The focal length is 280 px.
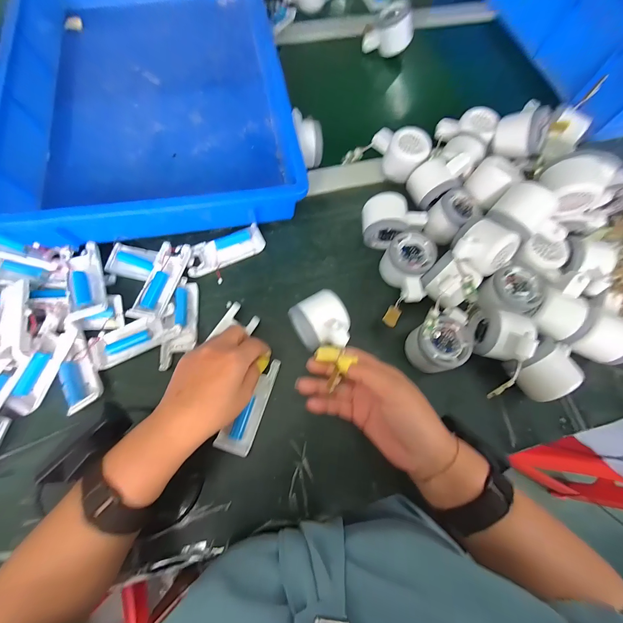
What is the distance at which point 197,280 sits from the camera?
1.216ft

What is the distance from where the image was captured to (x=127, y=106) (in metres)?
0.448

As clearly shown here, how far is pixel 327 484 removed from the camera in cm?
30.5

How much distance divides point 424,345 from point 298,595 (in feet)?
0.799

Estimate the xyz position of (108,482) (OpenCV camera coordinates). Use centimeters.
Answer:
(-15.7, 13.2, 21.8)

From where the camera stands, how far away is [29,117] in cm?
38.9

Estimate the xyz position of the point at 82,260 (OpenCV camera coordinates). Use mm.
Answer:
(-285, -63, 350)

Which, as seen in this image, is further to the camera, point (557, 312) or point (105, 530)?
point (557, 312)

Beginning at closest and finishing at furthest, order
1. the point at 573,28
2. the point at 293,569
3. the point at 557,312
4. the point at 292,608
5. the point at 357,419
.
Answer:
1. the point at 292,608
2. the point at 293,569
3. the point at 357,419
4. the point at 557,312
5. the point at 573,28

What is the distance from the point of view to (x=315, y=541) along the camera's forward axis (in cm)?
24.4

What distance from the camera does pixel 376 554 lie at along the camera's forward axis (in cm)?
23.0

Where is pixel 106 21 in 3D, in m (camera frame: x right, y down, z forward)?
(-0.368, -0.522, 0.506)

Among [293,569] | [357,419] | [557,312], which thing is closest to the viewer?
[293,569]

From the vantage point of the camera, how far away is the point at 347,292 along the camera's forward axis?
382 mm

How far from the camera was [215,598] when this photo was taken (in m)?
0.211

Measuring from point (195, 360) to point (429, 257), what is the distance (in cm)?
29.0

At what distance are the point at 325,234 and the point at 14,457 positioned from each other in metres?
0.444

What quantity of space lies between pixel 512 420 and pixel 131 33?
856 mm

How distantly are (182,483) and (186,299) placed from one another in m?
0.209

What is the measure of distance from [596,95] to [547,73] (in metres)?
0.113

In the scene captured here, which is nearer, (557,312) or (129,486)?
(129,486)

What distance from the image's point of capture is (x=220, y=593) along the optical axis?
0.213 m

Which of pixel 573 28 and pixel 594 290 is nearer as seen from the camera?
pixel 594 290
